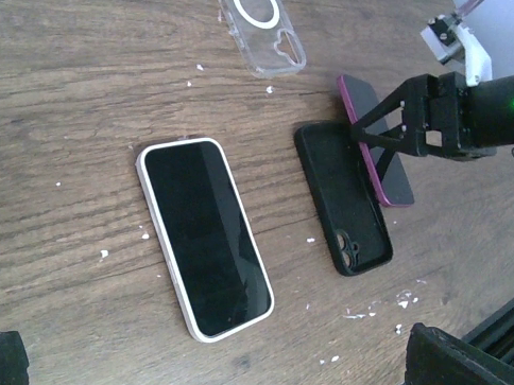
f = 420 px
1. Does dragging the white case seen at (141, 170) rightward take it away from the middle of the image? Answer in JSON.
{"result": "no"}
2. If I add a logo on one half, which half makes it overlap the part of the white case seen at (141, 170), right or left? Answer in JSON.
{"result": "left"}
